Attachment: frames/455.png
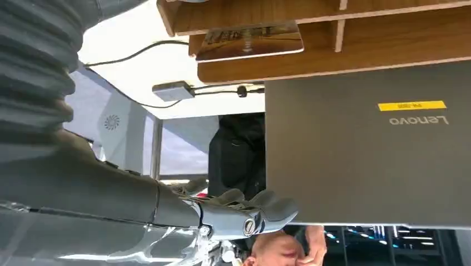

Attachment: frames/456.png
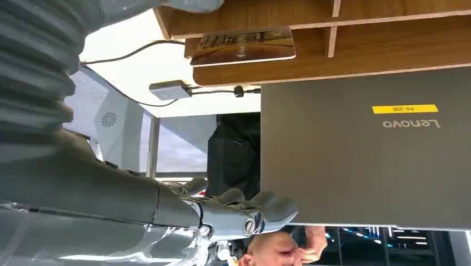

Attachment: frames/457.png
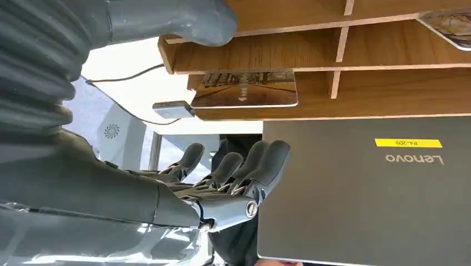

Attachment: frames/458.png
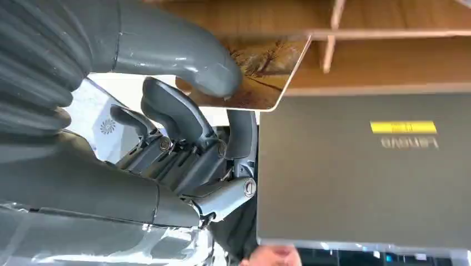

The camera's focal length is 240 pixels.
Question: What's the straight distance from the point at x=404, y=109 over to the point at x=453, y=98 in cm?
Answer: About 6 centimeters apart.

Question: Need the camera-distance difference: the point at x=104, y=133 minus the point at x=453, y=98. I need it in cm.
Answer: 104 centimeters.

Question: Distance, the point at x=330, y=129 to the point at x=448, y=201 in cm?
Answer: Somewhere around 14 centimeters.

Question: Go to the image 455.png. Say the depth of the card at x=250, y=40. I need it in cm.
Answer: Maybe 13 centimeters.

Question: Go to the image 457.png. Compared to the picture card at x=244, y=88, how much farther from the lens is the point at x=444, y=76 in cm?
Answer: About 2 centimeters.

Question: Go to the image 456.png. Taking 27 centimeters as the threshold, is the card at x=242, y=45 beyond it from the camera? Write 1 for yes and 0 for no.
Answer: 0

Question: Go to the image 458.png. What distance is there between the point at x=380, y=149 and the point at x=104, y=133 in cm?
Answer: Approximately 141 centimeters.

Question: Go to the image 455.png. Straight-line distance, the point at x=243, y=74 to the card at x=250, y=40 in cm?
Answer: Close to 4 centimeters.

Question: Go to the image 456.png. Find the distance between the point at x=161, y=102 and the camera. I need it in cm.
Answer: That's 54 centimeters.

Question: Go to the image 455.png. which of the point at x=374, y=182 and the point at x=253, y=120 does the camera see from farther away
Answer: The more distant is the point at x=253, y=120.

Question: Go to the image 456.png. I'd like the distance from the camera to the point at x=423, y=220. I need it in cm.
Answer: Roughly 23 centimeters from the viewpoint.

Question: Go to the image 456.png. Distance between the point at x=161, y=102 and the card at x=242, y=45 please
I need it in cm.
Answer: Roughly 44 centimeters.

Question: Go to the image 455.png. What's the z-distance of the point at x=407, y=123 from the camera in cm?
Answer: That's 28 centimeters.

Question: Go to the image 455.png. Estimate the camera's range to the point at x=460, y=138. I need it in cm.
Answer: Around 26 centimeters.

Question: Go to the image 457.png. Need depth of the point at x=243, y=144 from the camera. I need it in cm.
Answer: Close to 76 centimeters.

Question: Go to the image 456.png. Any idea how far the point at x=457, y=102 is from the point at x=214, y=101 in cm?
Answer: Around 41 centimeters, point to point.

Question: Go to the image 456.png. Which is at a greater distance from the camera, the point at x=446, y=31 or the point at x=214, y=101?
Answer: Probably the point at x=214, y=101.

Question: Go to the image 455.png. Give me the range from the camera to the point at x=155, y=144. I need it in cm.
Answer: Looks like 196 centimeters.

